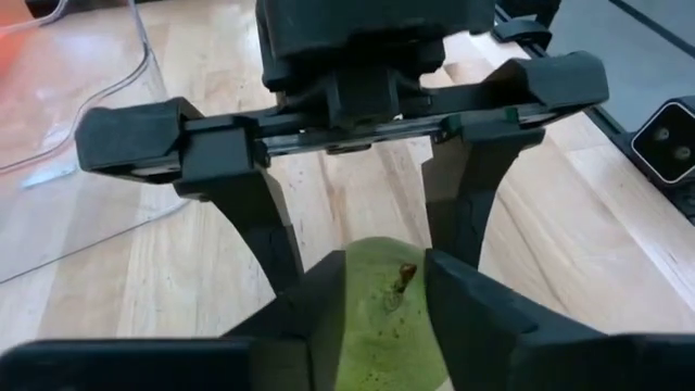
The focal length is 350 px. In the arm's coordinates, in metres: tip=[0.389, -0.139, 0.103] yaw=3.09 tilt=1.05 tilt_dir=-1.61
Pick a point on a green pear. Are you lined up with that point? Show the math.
Green pear: at (392, 360)
Spot straight below the gripper: (380, 287)
Gap right in the picture ≈ 0.004 m
Gap up in the picture ≈ -0.021 m
Picture right, in the arm's axes = (cos(yaw), sin(yaw)) = (cos(3.09), sin(3.09)) = (-0.999, 0.052)
Picture up, in the arm's axes = (-sin(yaw), cos(yaw)) = (-0.052, -0.999)
Move = gap right · picture right + gap up · picture up = 0.004 · (-0.999, 0.052) + (-0.021) · (-0.052, -0.999) = (-0.003, 0.021) m
Target = tip + move = (0.389, -0.139) + (-0.003, 0.021) = (0.386, -0.118) m
Distance to move = √((-0.003)² + 0.021²) = 0.021 m
Lined up (within 0.02 m)? 0.021 ≥ 0.02, so no
